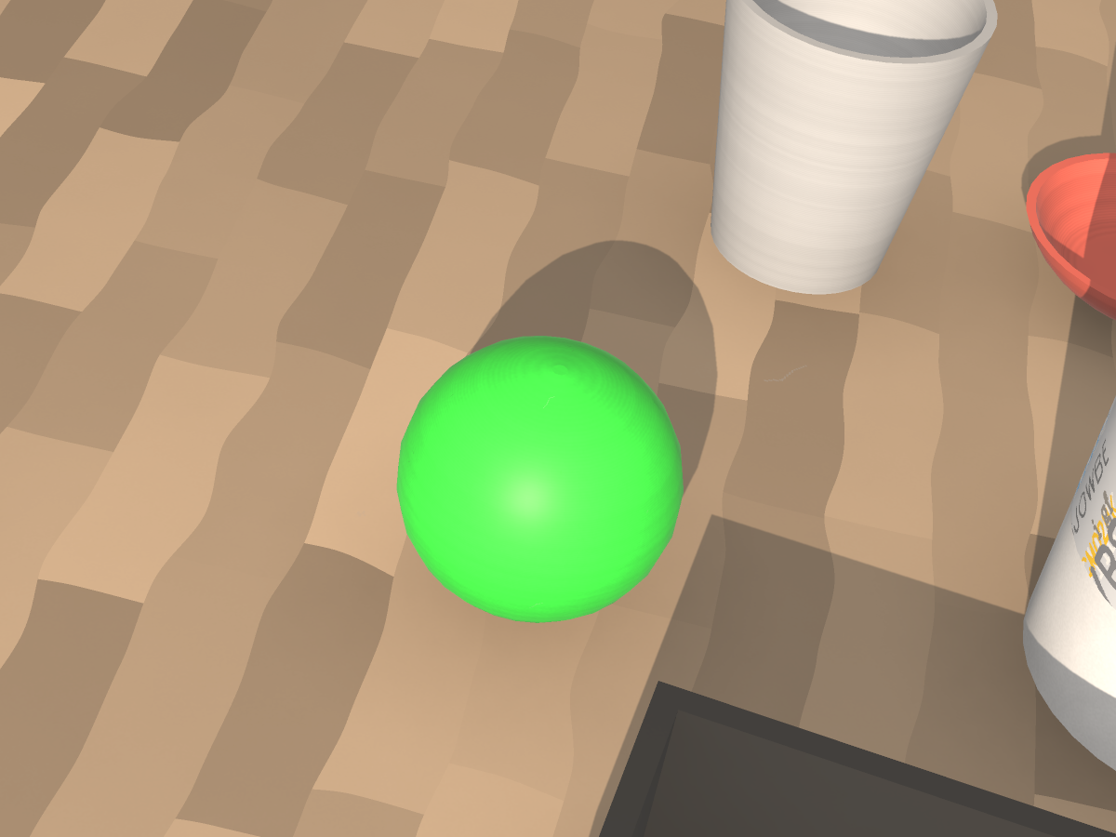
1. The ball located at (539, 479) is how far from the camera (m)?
~0.436 meters
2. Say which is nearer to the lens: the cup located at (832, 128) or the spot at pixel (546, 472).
the spot at pixel (546, 472)
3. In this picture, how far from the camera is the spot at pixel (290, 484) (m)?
~0.504 meters
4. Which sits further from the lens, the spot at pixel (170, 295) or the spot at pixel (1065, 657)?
the spot at pixel (170, 295)
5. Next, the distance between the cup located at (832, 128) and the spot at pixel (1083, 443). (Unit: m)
~0.112 meters
